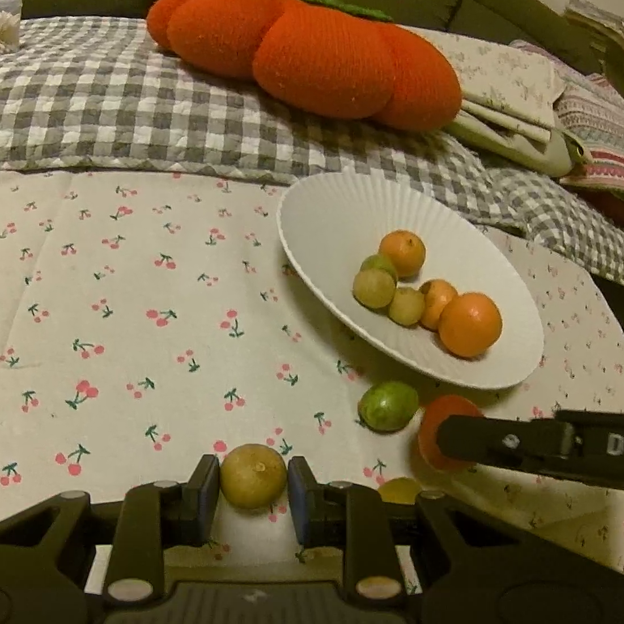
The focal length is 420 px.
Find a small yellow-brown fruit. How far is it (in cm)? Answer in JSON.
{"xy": [253, 475], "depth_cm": 15.2}
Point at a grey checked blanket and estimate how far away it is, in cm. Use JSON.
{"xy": [78, 110], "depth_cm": 28.6}
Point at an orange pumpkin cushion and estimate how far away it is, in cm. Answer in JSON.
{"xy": [316, 53], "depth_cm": 27.7}
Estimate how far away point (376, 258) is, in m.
0.27
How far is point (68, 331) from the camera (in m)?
0.22
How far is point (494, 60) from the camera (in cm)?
47.7
